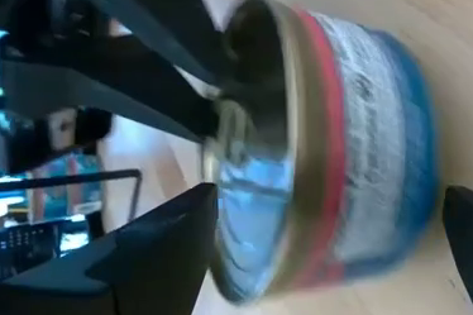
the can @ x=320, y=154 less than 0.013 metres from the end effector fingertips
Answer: No.
